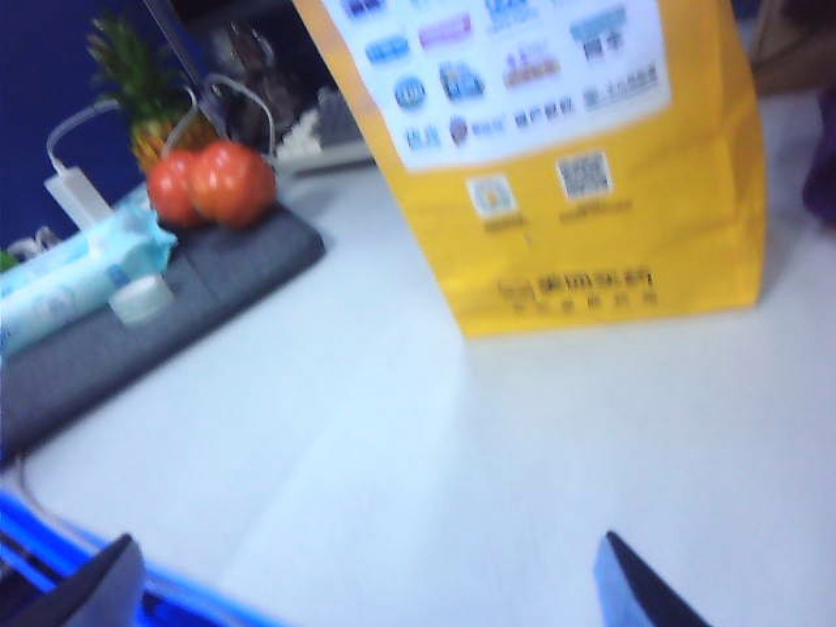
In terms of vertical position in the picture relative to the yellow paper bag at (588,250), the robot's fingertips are further down.
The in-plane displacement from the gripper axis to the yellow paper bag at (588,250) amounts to 3.2 in right and 1.5 in down.
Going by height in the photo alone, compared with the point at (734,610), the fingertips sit higher.
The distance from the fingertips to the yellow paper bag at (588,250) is 8.3 in.
